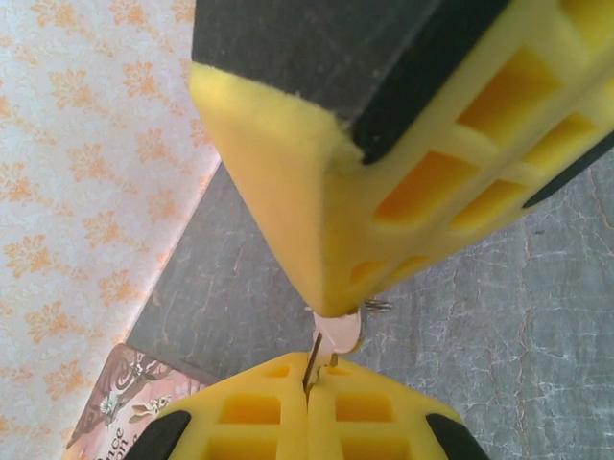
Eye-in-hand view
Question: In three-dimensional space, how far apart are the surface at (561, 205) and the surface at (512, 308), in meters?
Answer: 0.095 m.

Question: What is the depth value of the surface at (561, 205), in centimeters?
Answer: 30.5 cm.

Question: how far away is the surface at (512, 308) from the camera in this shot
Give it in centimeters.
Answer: 29.3 cm.

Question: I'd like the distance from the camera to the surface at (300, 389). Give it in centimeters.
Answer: 7.2 cm.

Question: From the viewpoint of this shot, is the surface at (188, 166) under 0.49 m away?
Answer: No.

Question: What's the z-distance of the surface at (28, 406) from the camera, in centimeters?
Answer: 50.5 cm.

